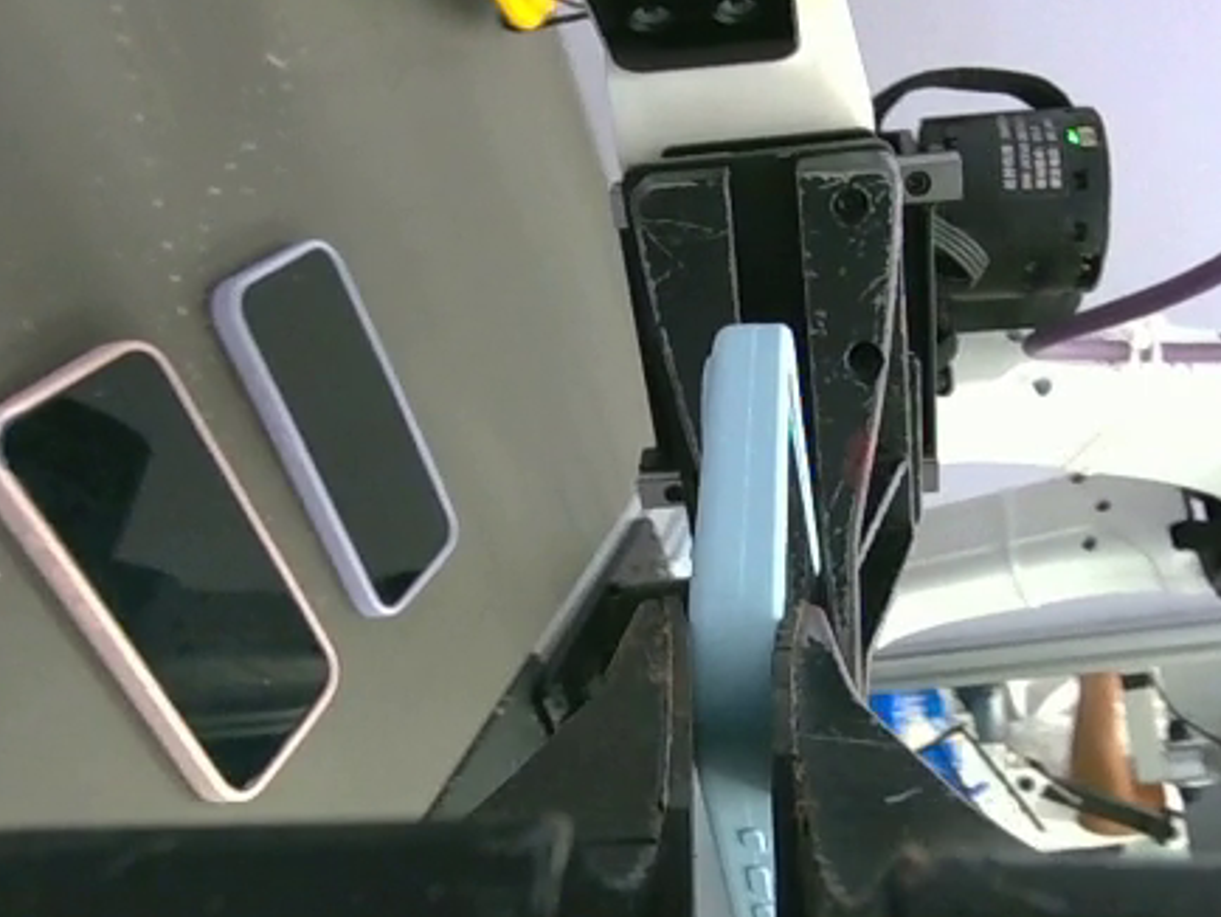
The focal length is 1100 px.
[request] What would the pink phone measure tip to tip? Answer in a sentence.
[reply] That's around 156 mm.
